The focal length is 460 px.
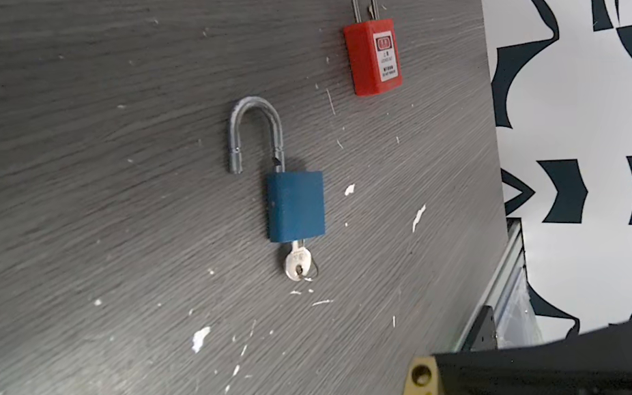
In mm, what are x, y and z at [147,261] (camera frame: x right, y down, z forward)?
(-65, 24, 200)

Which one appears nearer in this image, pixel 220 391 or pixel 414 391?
pixel 414 391

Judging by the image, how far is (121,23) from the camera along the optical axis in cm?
19.2

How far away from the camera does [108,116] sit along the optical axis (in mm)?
188

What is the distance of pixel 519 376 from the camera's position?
11.8cm

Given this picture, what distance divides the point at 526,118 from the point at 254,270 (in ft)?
1.796

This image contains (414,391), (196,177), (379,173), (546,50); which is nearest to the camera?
(414,391)

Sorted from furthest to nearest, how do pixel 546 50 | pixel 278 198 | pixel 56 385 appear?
pixel 546 50
pixel 278 198
pixel 56 385

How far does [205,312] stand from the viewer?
0.221 m

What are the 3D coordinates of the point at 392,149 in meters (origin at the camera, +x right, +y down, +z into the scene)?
(0.065, -0.037, 0.367)

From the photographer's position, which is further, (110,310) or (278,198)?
(278,198)

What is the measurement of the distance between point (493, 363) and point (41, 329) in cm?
14.6

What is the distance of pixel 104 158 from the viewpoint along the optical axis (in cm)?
18.6

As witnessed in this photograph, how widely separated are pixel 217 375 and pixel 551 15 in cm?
59.8

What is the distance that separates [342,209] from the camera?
30.8 cm

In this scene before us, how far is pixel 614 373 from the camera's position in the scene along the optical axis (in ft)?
0.352

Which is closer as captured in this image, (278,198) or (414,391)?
(414,391)

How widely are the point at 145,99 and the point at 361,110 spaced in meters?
0.167

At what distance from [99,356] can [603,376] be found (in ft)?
0.556

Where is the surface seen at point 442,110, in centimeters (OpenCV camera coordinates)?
(13.2, -8.3, 45.2)

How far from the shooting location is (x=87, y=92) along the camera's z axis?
182mm

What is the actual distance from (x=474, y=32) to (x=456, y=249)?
10.15 inches

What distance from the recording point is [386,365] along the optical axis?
0.354 metres
